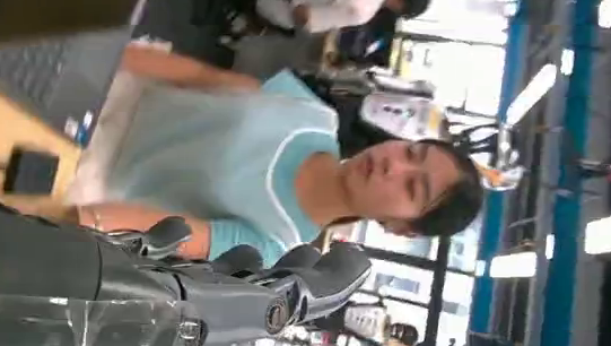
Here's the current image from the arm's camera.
Query: how far away is the point at <194, 130> from the camera in this shot
(1) 330 millimetres (2) 979 millimetres (3) 568 millimetres
Result: (2)
Query: How far does the point at <245, 123> sit from the point at <409, 171>?
(1) 168 millimetres (2) 328 millimetres
Result: (2)
Query: Tell me the distance from the viewpoint to the point at <245, 123>.
(1) 304 millimetres (2) 1678 millimetres (3) 538 millimetres (4) 950 millimetres
Result: (4)
Query: I'd like the distance from the camera to the point at <306, 217>.
(1) 480 millimetres (2) 889 millimetres
Result: (2)
